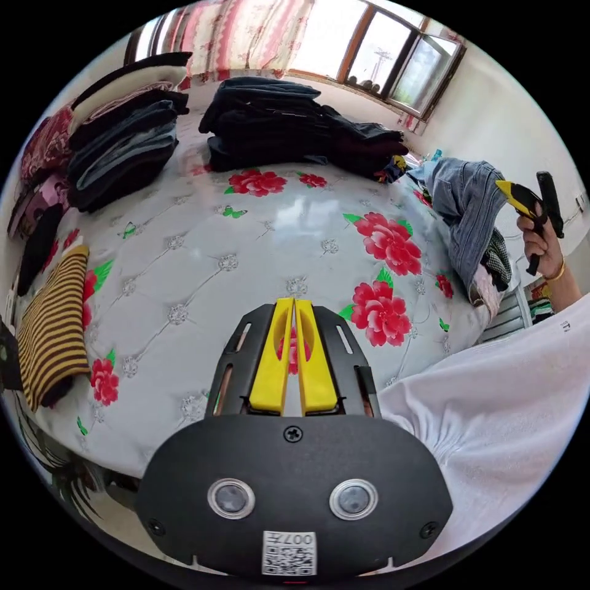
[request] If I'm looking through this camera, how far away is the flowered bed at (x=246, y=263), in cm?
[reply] 33.3 cm
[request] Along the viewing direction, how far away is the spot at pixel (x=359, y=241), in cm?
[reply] 42.5 cm
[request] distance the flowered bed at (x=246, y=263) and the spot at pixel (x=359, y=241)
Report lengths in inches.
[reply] 11.5 in
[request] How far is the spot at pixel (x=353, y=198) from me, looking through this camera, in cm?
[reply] 51.1 cm
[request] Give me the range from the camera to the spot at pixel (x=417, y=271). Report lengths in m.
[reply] 0.436 m
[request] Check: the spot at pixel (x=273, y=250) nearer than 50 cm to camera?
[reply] yep
